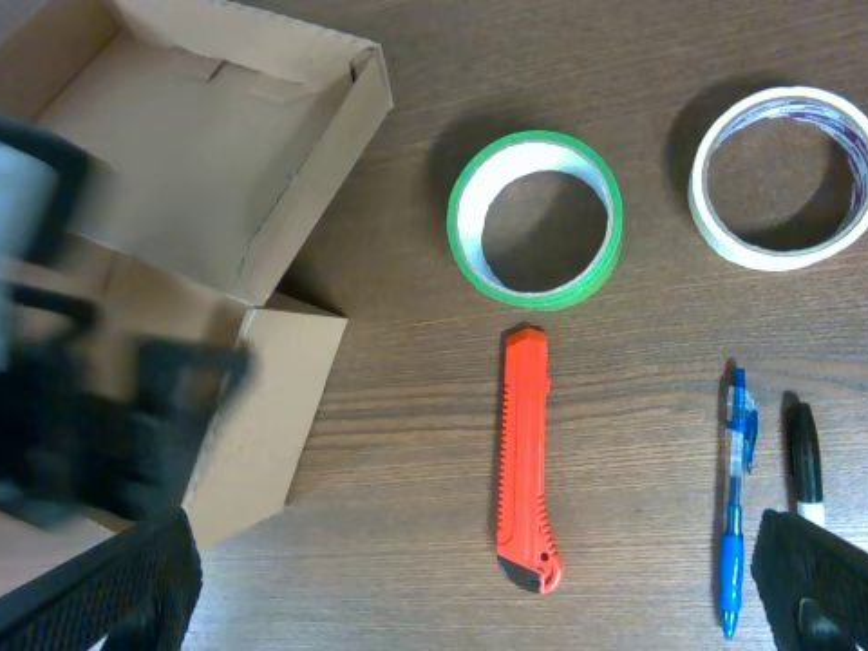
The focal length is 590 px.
Prompt: With pixel x increasing to the right, is the image centre's x minus the white tape roll at (814,107)'s x-coordinate negative or positive?
Response: negative

Prompt: If the orange cutter were spun around to face directly toward the white tape roll at (814,107), which side of the picture would it be facing, left or right?
Response: right

